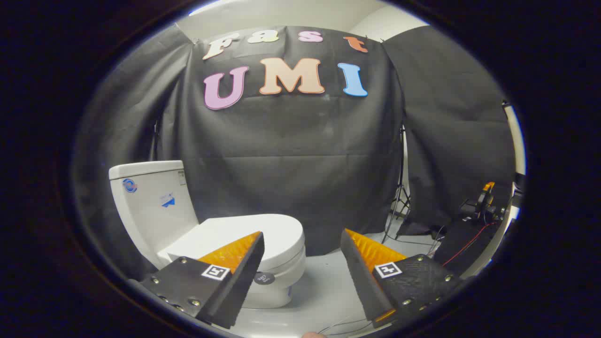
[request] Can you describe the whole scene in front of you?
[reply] A white toilet with its lid closed stands on a light floor in front of black curtains, with colourful letters fixed near the top. My two gripper fingers, with orange parts and black-and-white square markers, reach in from the bottom. Some cables and equipment are off to the right.
[request] point (305,104) or point (397,233) nearer to camera
[reply] point (305,104)
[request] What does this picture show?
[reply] It shows a wide, round fisheye view of a white toilet in front of a black curtain, with two gripper fingers in the foreground.
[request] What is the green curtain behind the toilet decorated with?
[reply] The curtain is black, not green, and it has colourful letters on it.
[request] Measure the point at (399,197) to point (194,86), straight line. Answer in millimeters. Number only.
[reply] 1847
[request] Which one is more in the foreground, the point at (399,197) or point (434,189)?
[reply] point (434,189)
